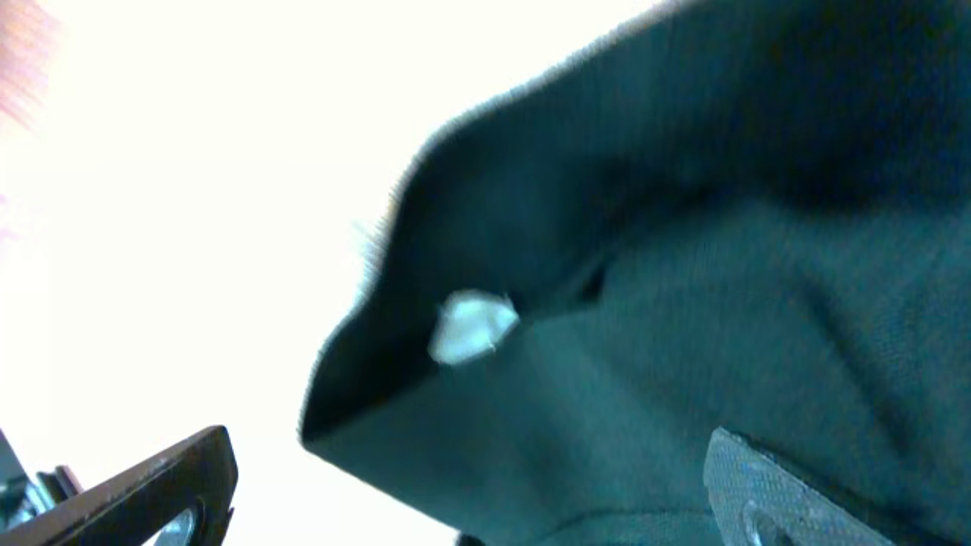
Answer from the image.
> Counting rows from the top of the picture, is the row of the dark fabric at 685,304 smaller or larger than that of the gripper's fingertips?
The row number is smaller for the dark fabric at 685,304.
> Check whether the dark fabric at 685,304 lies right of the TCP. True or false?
True
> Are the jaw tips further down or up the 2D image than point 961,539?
The jaw tips are further up in the 2D image.
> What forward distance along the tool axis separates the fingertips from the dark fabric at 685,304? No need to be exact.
Still 3 in.
